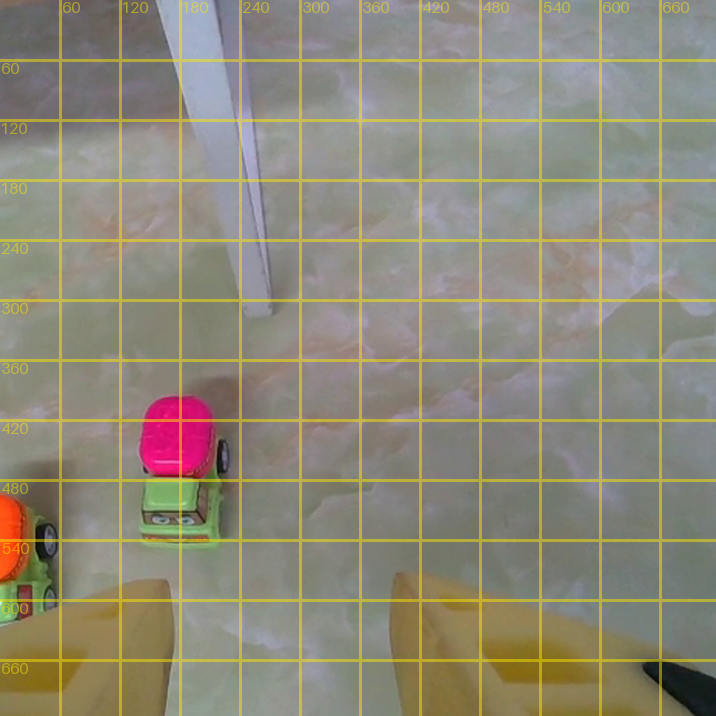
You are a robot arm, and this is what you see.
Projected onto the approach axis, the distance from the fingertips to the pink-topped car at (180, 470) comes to 10.5 cm.
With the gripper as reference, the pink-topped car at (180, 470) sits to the left.
